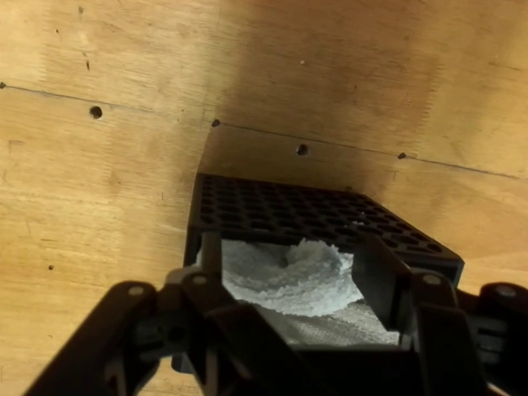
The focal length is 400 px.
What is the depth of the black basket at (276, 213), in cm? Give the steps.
Actual size ≈ 13.3 cm
Edges: (189, 219), (428, 236)
Size in the image = √((428 − 189)² + (236 − 219)²) = 240 px
Distance = focal length × actual size ÷ size in the image = 400 × 13.3 ÷ 240 = 22.2 cm
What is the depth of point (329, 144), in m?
0.31
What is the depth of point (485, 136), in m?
0.31
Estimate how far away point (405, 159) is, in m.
0.32
